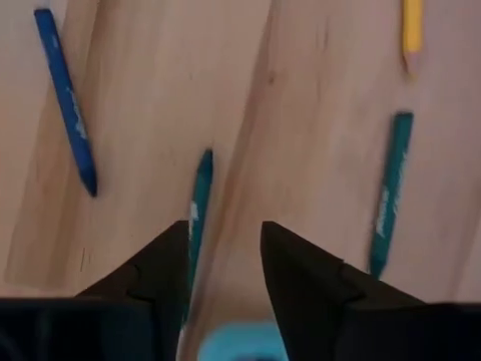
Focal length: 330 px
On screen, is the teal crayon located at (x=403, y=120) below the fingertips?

no

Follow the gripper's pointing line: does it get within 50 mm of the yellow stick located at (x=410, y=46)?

no

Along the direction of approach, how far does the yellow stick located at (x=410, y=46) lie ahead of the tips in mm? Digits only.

80

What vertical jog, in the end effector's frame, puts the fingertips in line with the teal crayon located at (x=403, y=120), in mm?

29 up

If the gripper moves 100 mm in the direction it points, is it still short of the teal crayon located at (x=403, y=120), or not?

no

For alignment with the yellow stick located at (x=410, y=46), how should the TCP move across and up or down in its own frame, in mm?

95 to the right / 65 up

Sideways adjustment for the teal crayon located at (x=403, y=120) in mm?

93 to the right

